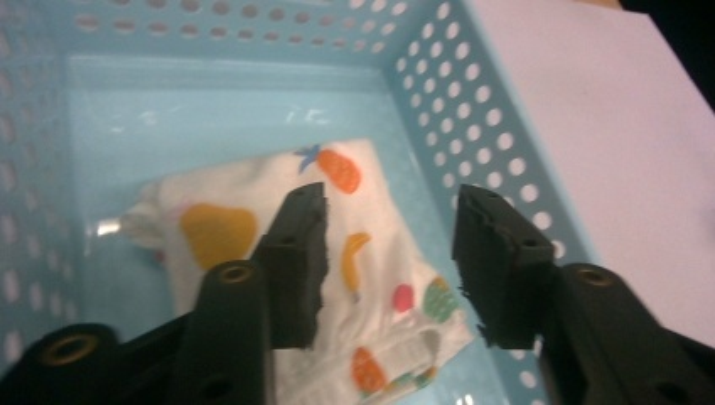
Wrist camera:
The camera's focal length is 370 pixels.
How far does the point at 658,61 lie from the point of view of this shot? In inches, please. Around 20.6 inches.
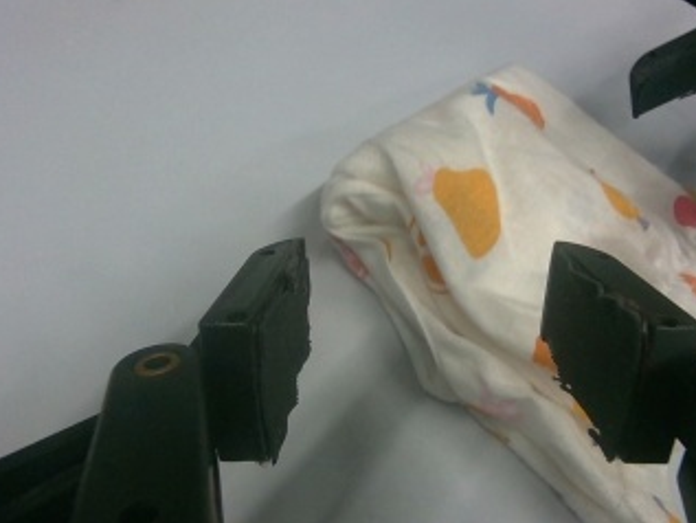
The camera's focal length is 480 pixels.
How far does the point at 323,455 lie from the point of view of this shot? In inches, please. Around 5.2 inches.
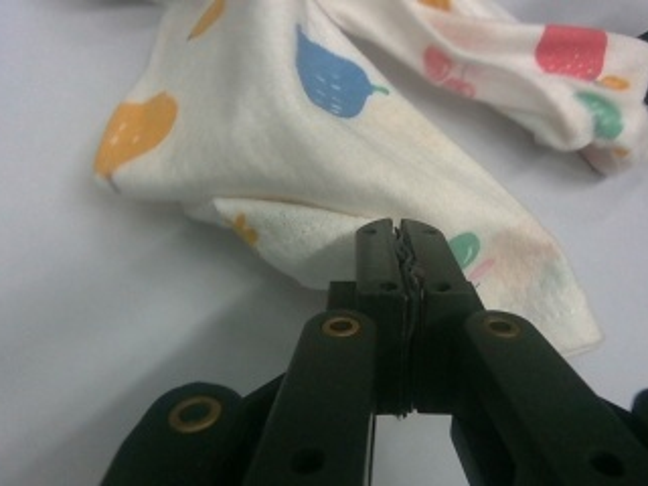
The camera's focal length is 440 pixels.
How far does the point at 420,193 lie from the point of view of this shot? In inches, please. Around 4.7 inches.
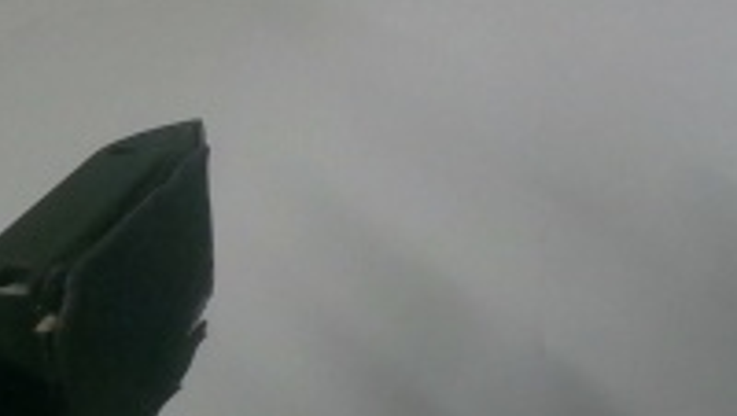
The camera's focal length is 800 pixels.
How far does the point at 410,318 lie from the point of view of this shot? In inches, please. Around 6.2 inches.
